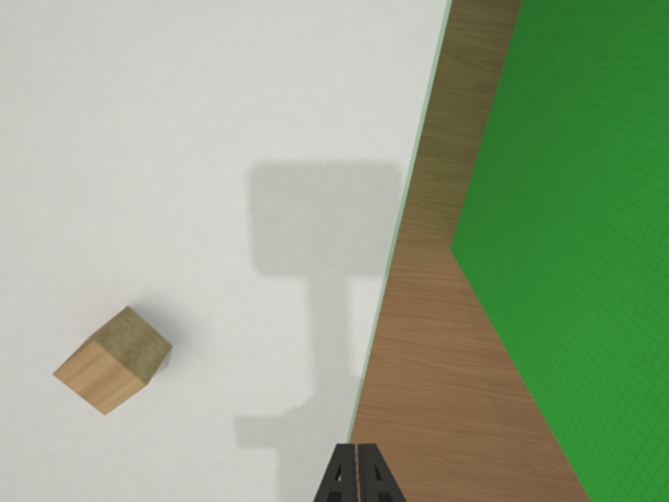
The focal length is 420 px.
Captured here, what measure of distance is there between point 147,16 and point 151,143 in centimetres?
4.2

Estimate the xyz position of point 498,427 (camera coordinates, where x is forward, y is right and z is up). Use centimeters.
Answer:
(137.8, 53.5, -57.6)

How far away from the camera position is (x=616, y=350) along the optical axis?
1.543 feet

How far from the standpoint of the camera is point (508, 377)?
4.257 ft

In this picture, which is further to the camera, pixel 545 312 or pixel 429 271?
pixel 429 271

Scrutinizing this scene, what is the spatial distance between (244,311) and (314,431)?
0.075 metres

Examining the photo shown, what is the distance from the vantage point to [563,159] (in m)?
0.641

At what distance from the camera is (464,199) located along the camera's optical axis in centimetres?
108.3

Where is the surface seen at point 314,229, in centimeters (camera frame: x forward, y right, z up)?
(16.8, -0.8, 0.9)

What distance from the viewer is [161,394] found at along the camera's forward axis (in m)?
0.204

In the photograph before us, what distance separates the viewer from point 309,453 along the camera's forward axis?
0.710 feet

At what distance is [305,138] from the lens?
0.507 feet

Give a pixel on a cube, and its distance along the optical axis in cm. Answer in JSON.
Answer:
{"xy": [114, 361], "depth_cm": 16.4}

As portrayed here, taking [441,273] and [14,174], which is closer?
[14,174]

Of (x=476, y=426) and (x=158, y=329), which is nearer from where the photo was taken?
(x=158, y=329)

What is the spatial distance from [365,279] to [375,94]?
0.238 feet

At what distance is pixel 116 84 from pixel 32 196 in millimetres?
59

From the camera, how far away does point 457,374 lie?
51.23 inches
